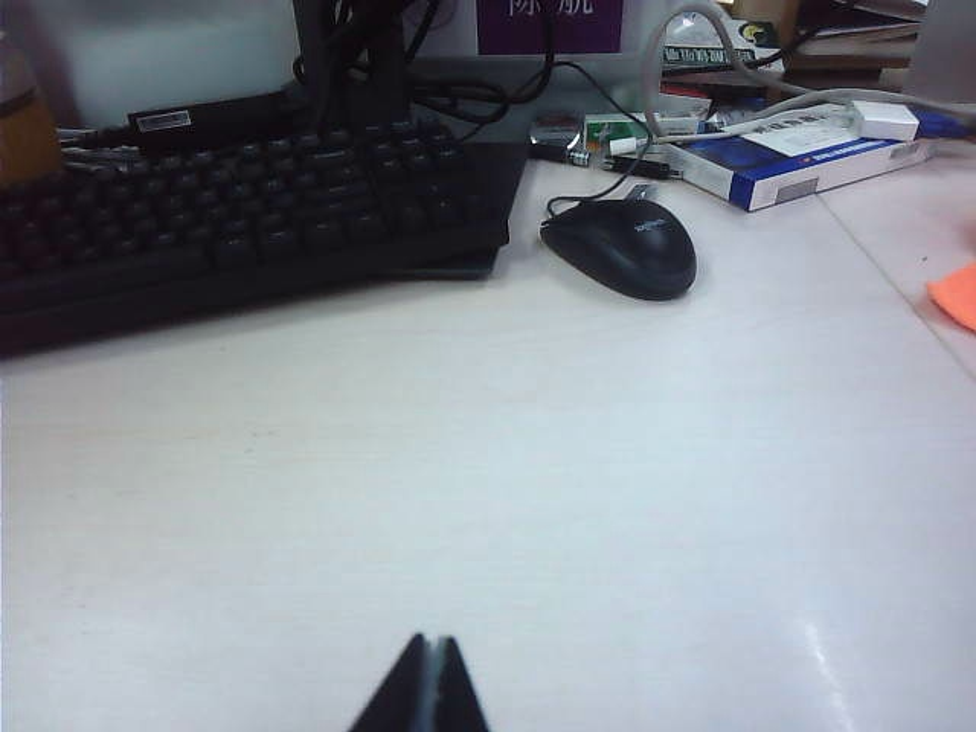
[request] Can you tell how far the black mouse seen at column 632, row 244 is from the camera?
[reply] 388 mm
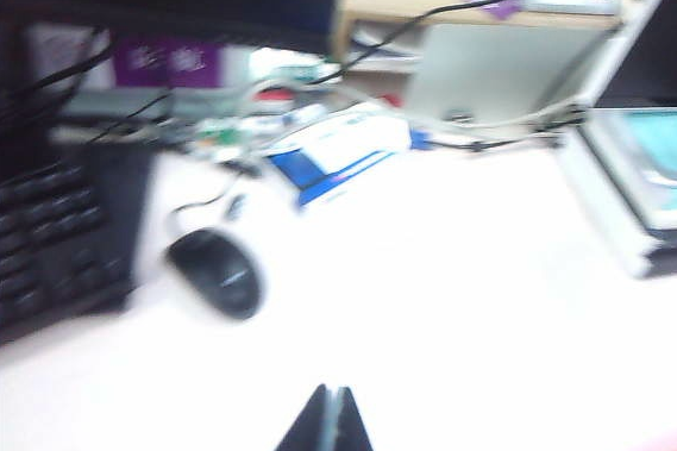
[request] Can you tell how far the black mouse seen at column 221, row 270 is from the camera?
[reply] 501 mm
